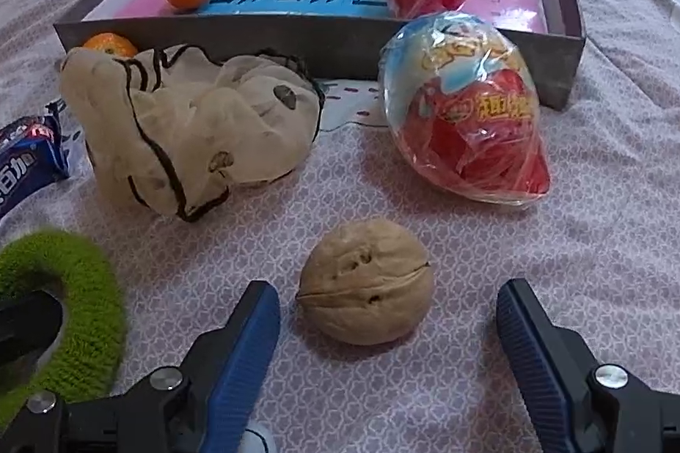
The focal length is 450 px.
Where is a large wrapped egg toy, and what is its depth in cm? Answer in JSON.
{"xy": [465, 119], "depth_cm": 12.6}
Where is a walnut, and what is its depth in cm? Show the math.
Location: (366, 280)
Endpoints: (302, 267), (433, 296)
Size in pixels = sqrt((433 - 302)^2 + (296 - 267)^2) = 134 px
Physical size ≈ 3.3 cm
Depth = focal length * physical size / size in pixels = 450 * 3.3 / 134 = 11.1 cm
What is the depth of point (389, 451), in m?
0.094
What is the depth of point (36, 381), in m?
0.083
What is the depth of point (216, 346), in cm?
8.6
